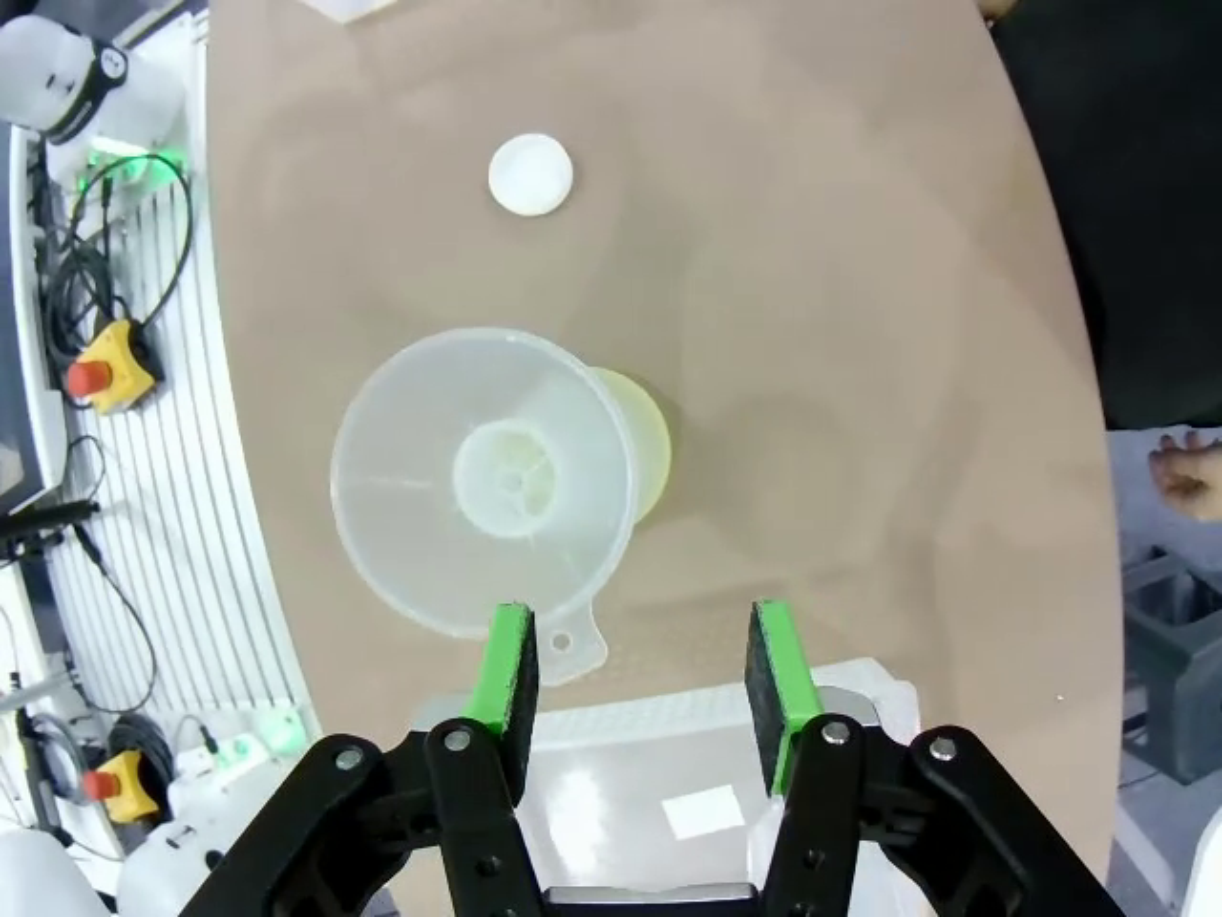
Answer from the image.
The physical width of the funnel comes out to 10.0 centimeters.
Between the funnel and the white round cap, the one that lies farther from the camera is the white round cap.
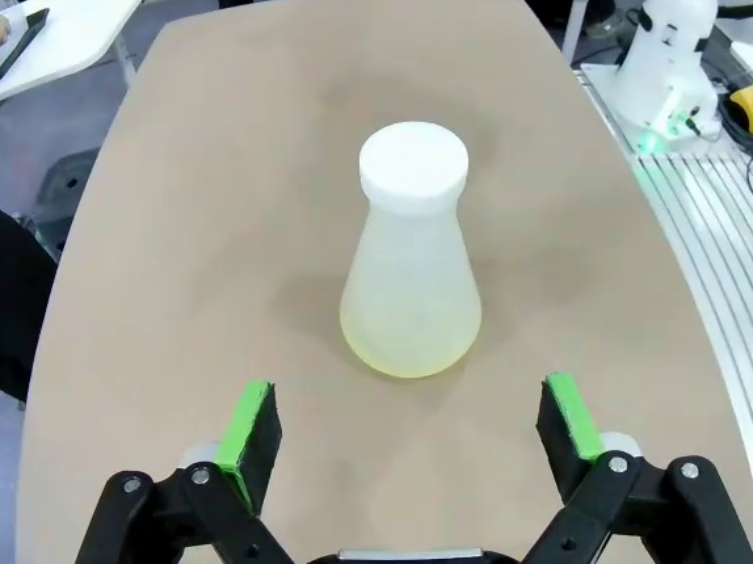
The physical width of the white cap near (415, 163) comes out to 5.0 centimeters.
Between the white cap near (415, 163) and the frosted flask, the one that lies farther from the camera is the frosted flask.
